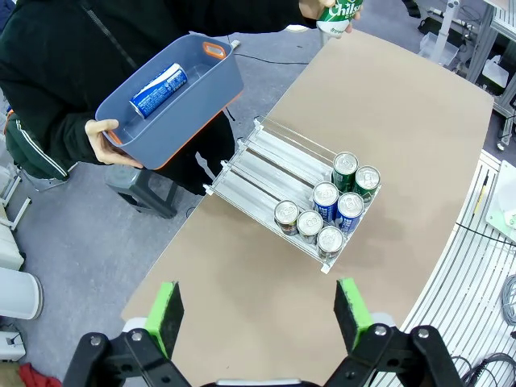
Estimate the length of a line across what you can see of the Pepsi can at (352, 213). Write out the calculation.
Real span ≈ 4.8 cm
Endpoints: (337, 211), (361, 215)
Span in the image = √((361 − 337)² + (215 − 211)²) = 24 px
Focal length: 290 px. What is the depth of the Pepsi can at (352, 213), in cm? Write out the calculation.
Depth = focal length × real span / span in the image = 290 × 4.8 / 24 = 58.0 cm
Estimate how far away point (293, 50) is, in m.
2.08
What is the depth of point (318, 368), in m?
0.57
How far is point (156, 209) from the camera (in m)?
1.64
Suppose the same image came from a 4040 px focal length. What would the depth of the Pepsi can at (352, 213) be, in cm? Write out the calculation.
Depth = focal length × real span / span in the image = 4040 × 4.8 / 24 = 808.0 cm
